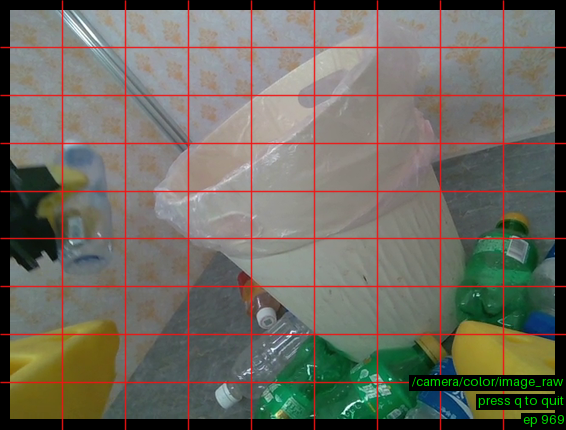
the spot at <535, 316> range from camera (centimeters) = 30
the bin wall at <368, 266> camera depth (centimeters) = 29
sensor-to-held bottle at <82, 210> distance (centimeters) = 36
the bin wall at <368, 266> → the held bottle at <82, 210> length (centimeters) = 30
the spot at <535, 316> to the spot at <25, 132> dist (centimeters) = 91
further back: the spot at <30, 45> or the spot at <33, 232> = spot at <30, 45>
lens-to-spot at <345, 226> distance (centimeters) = 26
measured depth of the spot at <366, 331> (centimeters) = 34
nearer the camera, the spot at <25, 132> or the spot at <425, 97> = spot at <425, 97>
